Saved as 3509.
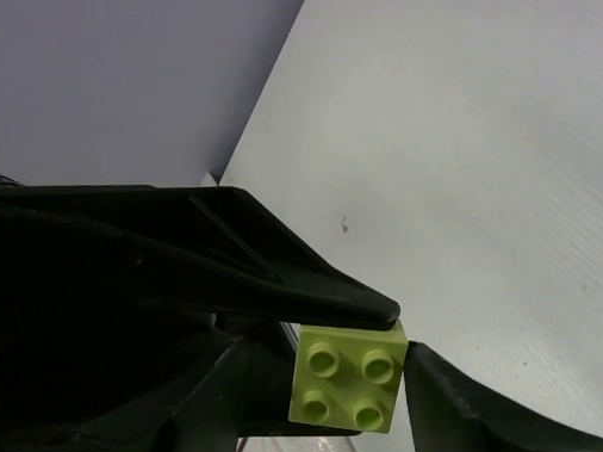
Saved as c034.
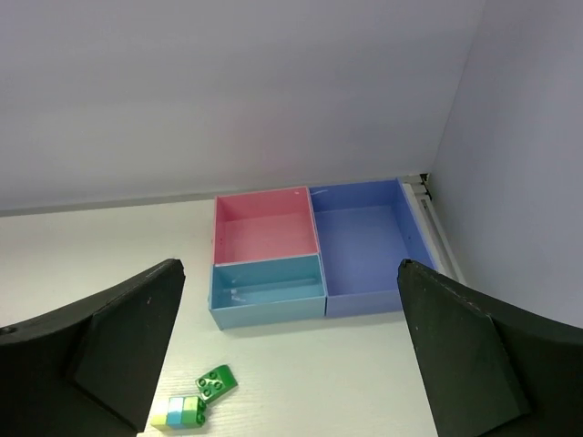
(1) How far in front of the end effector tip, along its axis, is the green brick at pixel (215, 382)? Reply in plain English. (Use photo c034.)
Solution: The green brick at pixel (215, 382): 0.066 meters.
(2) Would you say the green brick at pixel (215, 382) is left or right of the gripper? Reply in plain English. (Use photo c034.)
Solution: My answer: left.
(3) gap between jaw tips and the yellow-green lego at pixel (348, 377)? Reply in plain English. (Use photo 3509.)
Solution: Roughly 0.015 meters.
